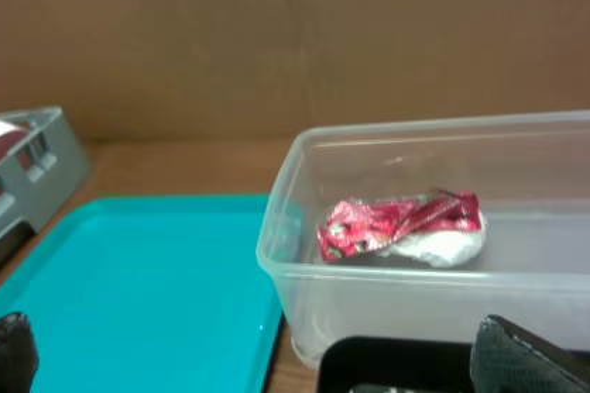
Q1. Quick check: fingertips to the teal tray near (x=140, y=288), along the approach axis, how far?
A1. 28.9 centimeters ahead.

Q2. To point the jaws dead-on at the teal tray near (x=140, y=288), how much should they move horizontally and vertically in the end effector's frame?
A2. The gripper should go 11.1 centimeters to the left and 22.0 centimeters down.

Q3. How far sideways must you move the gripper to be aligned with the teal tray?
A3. About 11.1 centimeters to the left.

